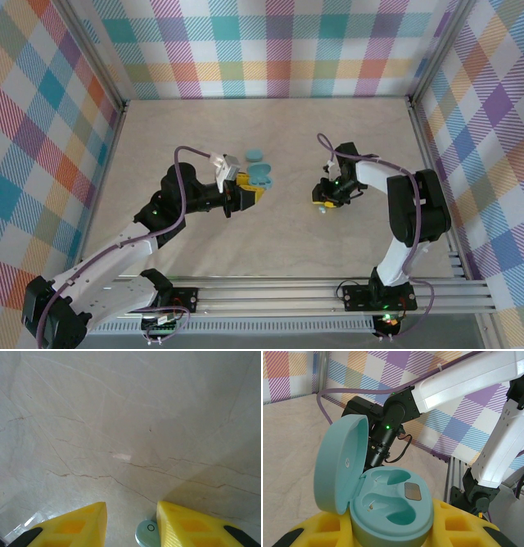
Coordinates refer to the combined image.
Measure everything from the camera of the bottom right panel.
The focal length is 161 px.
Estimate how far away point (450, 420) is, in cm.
68.1
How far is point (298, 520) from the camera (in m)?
0.320
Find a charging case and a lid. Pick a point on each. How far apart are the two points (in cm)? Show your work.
Charging case: pixel (393, 514), depth ≈ 7.4 cm
Lid: pixel (338, 469), depth ≈ 5.7 cm
Offset in the image plane ≈ 3.0 cm
Depth offset = 7.4 - 5.7 = 1.7 cm
Distance = √(offset in the image plane² + depth offset²) = √(3.0² + 1.7²) = 3.4 cm
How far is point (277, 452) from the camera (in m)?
0.431
